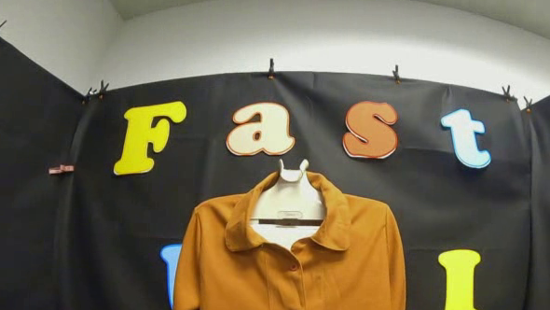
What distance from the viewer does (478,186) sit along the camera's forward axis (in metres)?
0.932

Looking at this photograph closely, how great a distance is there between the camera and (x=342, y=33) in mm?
1328

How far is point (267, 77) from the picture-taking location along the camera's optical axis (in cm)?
116.8

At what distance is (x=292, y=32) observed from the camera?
1.342 m

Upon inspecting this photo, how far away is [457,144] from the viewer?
1000 millimetres

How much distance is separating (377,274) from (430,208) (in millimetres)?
585

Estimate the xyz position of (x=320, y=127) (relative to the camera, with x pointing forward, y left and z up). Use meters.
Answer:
(1.065, -0.153, 0.113)

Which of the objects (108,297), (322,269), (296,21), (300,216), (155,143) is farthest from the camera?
(296,21)

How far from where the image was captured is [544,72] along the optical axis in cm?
121.0

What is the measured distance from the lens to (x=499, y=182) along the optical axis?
0.924 metres

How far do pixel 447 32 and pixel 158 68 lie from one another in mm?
1436

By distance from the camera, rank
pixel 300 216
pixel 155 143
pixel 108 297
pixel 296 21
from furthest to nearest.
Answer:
pixel 296 21 → pixel 155 143 → pixel 108 297 → pixel 300 216

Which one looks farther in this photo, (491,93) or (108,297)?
(491,93)

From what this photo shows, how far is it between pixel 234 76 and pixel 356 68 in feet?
1.605

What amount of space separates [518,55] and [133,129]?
1.970 metres

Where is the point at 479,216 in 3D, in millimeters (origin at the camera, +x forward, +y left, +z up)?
(888, -721, -214)

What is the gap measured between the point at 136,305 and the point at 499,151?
1.474 metres

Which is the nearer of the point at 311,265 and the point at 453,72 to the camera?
the point at 311,265

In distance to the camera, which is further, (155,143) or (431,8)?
(431,8)

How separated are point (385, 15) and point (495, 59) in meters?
0.628

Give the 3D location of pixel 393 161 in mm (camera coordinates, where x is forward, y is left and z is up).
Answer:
(998, -404, -12)

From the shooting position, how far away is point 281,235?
1.698ft

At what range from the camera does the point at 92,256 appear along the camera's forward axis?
895 mm
